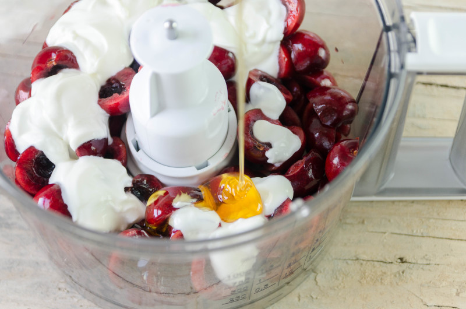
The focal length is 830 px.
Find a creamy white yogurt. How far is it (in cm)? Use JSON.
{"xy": [60, 115], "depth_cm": 37.1}
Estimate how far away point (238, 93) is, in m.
0.396
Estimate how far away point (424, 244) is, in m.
0.402
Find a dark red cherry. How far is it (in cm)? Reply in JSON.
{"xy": [333, 105], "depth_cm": 38.2}
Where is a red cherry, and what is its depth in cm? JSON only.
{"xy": [166, 204], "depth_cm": 34.9}
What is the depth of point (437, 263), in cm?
39.6
